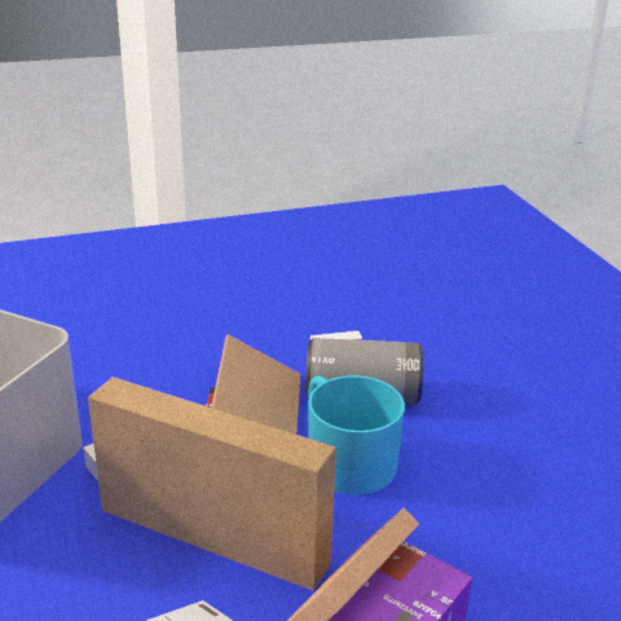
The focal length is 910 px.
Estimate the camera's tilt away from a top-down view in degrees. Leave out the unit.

60

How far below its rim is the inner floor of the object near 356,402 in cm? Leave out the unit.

6.8

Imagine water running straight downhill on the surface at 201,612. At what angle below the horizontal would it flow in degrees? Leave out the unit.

27

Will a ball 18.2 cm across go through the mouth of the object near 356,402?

No

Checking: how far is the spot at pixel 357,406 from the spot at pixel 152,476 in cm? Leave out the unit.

22.9

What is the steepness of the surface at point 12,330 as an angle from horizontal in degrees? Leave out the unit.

90

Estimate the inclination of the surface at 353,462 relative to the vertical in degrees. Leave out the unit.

2

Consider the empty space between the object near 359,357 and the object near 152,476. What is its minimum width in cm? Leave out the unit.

18.7

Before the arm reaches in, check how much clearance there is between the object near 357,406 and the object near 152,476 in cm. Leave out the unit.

8.3

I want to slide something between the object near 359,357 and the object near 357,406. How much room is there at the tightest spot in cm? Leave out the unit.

1.7

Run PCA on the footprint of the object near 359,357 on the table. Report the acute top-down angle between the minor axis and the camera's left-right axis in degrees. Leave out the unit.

87

